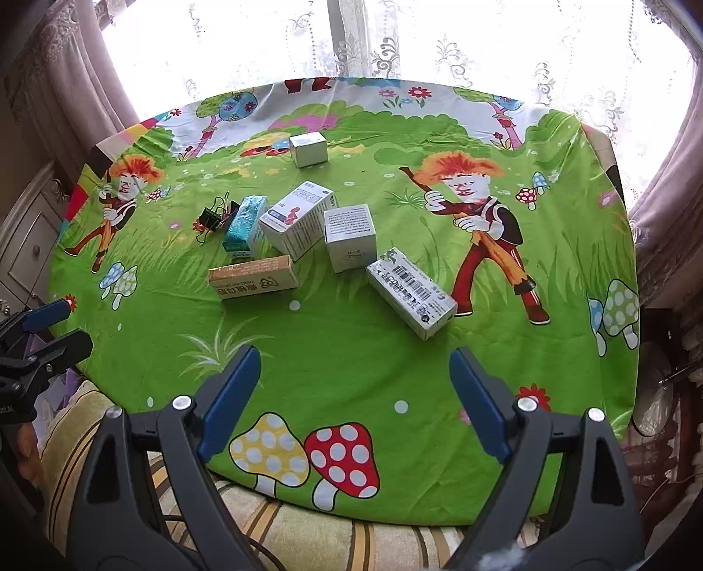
Which is nearer to us in this shot, the spot at [258, 211] or the spot at [395, 421]?
the spot at [395, 421]
Say the depth of the spot at [279, 488].
14.3cm
How far is the spot at [456, 118] from me, looking through this camera?
38.6cm
how far apart the spot at [258, 211] and the spot at [210, 187]
16.2cm
Depth-wise, which is further back, the spot at [465, 52] or the spot at [519, 216]?
the spot at [465, 52]
Report the depth value at the spot at [210, 187].
35.6cm
Estimate the true distance between the spot at [465, 52] and the spot at [279, 488].
68.3cm
